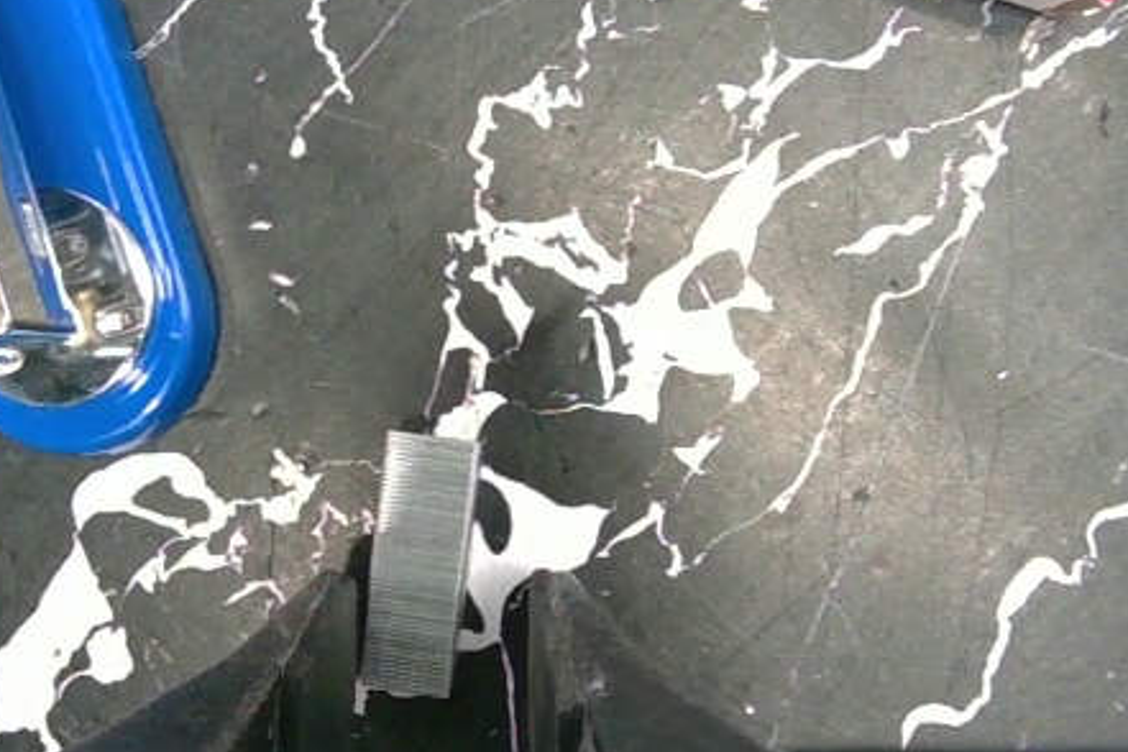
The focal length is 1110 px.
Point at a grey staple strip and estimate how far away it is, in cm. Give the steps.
Location: (428, 466)
Endpoints: (404, 693), (434, 439)
Size in pixels = sqrt((434 - 404)^2 + (693 - 439)^2) = 256 px
Physical size: about 3.5 cm
Depth = focal length * physical size / size in pixels = 1110 * 3.5 / 256 = 15.2 cm
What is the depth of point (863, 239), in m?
0.144
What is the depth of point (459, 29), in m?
0.145
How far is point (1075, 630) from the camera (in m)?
0.148
